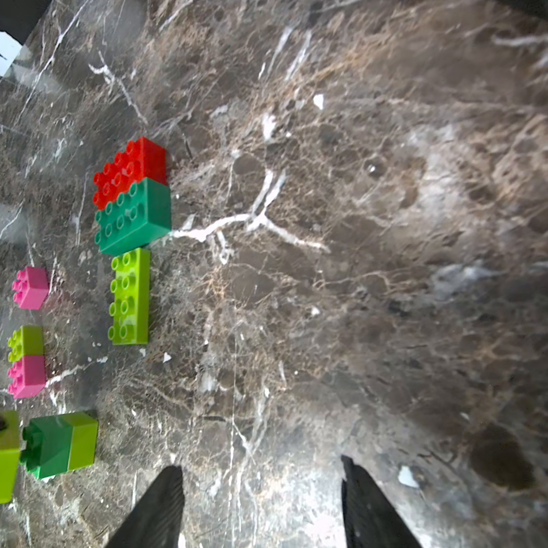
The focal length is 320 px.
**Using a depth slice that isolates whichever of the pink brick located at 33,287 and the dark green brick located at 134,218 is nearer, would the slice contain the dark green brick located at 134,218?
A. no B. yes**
B. yes

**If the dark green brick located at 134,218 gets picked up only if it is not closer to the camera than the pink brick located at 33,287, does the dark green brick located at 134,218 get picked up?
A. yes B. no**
B. no

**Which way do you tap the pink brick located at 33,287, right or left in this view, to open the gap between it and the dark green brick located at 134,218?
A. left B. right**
A. left

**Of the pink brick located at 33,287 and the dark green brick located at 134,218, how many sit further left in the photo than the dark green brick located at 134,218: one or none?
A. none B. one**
B. one

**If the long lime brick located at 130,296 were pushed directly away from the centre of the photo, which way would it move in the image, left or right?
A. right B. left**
B. left

